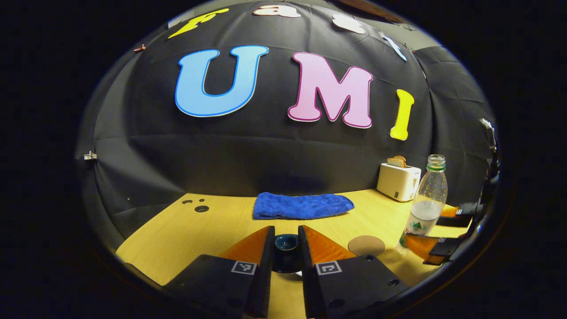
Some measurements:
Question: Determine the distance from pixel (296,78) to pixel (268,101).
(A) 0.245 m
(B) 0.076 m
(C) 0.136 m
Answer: C

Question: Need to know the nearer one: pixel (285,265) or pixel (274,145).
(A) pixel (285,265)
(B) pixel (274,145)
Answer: A

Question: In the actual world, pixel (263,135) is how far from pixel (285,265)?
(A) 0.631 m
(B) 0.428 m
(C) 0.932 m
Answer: B

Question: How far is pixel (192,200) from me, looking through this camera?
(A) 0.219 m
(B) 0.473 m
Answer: B

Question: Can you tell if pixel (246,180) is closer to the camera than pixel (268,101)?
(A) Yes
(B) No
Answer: B

